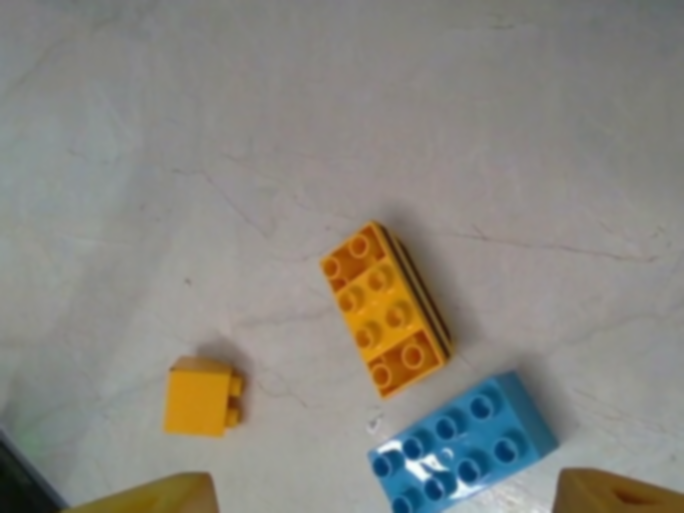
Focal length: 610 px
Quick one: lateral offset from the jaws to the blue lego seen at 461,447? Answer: Right by 2.9 centimeters.
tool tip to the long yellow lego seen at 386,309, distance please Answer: Roughly 13.6 centimeters.
